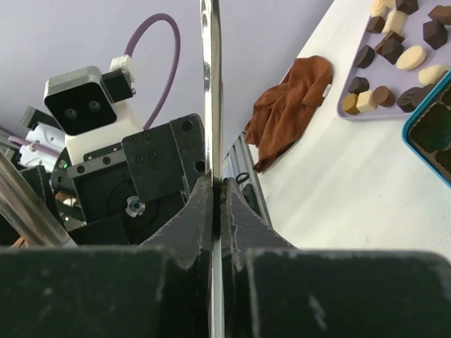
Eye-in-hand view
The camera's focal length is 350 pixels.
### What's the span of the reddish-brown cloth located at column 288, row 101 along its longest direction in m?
~0.216 m

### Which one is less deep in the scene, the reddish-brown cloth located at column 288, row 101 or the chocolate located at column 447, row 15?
the chocolate

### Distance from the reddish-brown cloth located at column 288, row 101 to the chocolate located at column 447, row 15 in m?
~0.308 m

